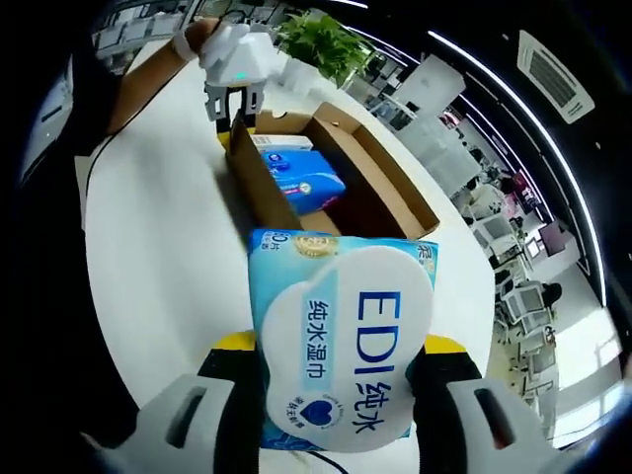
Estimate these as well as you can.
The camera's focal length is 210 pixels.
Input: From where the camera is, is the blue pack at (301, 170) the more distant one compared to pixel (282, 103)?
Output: No
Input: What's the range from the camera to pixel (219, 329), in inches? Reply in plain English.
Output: The camera is separated from pixel (219, 329) by 7.3 in.
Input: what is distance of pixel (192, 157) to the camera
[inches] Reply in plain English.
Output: Measured from the camera, pixel (192, 157) is 10.6 in away.
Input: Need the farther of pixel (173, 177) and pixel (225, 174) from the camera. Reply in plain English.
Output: Of the pair pixel (173, 177) and pixel (225, 174), the one farther out is pixel (225, 174).
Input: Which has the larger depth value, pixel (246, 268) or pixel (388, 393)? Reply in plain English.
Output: Of pixel (246, 268) and pixel (388, 393), the more distant from the viewpoint is pixel (246, 268).
